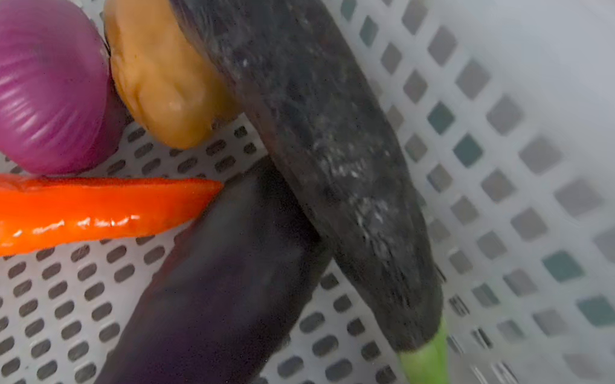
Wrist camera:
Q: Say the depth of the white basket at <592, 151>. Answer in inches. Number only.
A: 3.5
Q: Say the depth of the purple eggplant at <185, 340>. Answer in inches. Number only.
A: 4.9
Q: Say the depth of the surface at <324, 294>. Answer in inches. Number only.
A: 6.7
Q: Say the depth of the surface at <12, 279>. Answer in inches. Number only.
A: 6.6
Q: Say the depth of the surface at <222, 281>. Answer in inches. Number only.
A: 5.0
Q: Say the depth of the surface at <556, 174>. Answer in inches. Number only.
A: 3.9
